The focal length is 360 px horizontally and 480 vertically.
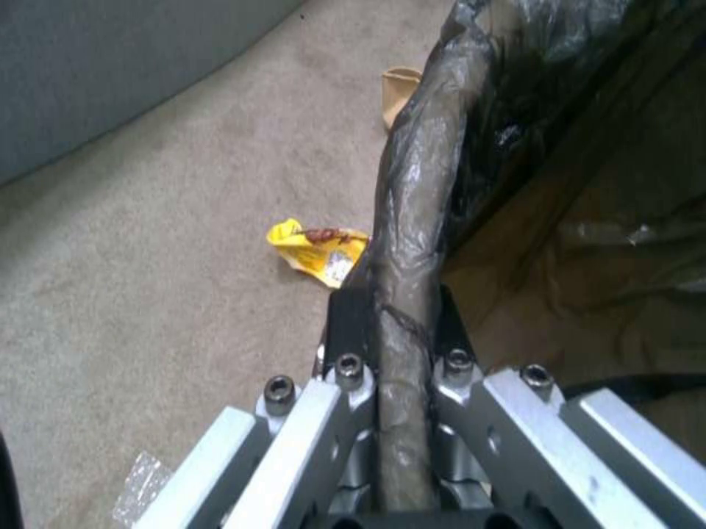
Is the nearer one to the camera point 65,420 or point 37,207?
point 65,420

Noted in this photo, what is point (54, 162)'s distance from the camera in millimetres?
543

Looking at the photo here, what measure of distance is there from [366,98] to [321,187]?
22.5 cm

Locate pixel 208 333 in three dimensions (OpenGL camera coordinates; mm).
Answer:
(-175, -61, -437)

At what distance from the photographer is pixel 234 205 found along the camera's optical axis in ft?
1.774

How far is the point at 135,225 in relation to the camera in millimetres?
502

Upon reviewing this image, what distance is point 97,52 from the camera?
52.8 centimetres

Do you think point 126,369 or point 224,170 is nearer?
point 126,369

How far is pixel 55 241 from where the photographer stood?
0.473 m

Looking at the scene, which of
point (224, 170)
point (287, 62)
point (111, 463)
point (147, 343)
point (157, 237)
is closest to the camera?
point (111, 463)

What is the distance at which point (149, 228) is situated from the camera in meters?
0.503

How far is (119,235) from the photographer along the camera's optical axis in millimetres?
490

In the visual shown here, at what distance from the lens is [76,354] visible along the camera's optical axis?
1.330ft

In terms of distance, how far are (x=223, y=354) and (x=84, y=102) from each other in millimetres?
390

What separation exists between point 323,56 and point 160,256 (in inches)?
19.16

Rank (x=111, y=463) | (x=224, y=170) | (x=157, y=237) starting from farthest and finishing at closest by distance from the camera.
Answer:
(x=224, y=170) → (x=157, y=237) → (x=111, y=463)

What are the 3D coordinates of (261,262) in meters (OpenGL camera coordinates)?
(-0.124, 0.005, -0.496)

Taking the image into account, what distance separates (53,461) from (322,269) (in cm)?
31.9

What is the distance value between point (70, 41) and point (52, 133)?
0.351 ft

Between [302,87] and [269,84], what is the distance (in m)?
0.065

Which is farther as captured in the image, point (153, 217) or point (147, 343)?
point (153, 217)

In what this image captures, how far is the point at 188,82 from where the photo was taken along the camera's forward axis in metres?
0.668

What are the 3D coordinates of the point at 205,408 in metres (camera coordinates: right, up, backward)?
(-0.161, -0.117, -0.395)
